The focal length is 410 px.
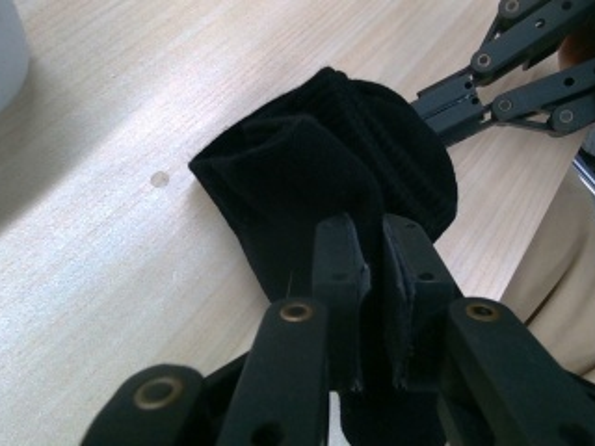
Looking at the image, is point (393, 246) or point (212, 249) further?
point (212, 249)

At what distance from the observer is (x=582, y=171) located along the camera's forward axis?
1128mm

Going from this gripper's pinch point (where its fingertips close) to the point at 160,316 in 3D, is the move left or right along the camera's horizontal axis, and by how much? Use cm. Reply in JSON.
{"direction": "left", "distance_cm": 6.0}

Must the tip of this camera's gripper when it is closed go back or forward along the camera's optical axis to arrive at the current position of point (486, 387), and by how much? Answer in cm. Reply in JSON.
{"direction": "back", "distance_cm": 5.3}

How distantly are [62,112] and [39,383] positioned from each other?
9.1cm

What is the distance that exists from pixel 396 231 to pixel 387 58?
137 millimetres

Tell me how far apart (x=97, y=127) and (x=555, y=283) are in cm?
32.5

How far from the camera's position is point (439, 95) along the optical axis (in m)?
0.17

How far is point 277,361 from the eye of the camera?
5.9 cm

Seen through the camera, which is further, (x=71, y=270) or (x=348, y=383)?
(x=71, y=270)

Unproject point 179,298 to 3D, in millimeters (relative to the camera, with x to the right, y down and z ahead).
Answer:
(-42, 27, 149)

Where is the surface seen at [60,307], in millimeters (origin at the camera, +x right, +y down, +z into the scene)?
(-77, 28, 137)

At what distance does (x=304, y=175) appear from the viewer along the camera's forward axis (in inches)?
4.07

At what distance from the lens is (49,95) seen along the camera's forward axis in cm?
14.8

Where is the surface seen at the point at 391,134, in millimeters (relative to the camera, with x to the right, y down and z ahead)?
(36, -33, 150)

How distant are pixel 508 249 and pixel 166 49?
18.5cm

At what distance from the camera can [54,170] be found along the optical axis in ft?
0.47

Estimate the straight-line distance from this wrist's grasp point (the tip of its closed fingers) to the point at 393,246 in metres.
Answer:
0.02

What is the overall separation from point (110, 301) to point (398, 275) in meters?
0.10

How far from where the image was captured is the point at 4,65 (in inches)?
4.82

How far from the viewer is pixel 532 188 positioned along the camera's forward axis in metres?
0.21

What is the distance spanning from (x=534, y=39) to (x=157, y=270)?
6.62 inches

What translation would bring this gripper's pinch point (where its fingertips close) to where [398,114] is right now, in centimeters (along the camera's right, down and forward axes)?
(2.6, -3.6, 4.3)

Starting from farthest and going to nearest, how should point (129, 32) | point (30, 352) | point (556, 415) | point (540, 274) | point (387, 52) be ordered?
point (540, 274) → point (387, 52) → point (129, 32) → point (30, 352) → point (556, 415)

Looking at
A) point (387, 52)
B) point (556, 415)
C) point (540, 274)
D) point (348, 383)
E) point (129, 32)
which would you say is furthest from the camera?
point (540, 274)

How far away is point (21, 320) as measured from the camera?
133mm

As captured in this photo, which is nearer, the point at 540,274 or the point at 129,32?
the point at 129,32
